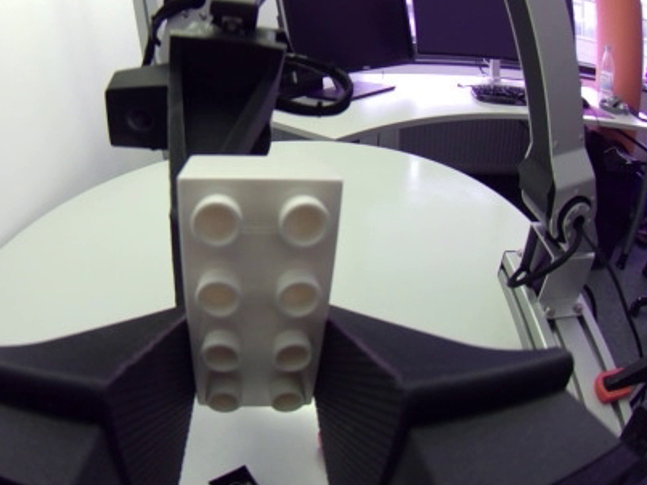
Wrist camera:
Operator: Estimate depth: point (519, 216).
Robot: In this image, the depth of point (519, 216) is roughly 0.545 m.
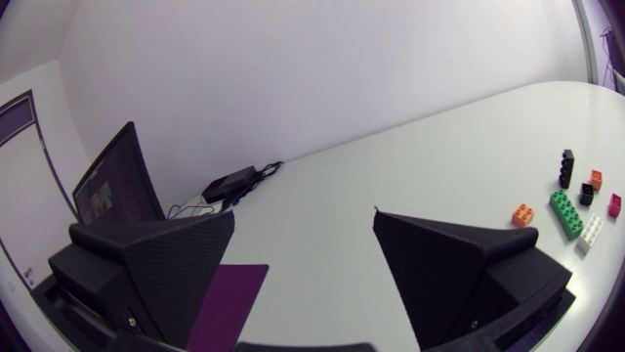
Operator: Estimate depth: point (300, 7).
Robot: In this image, the depth of point (300, 7) is roughly 0.642 m.
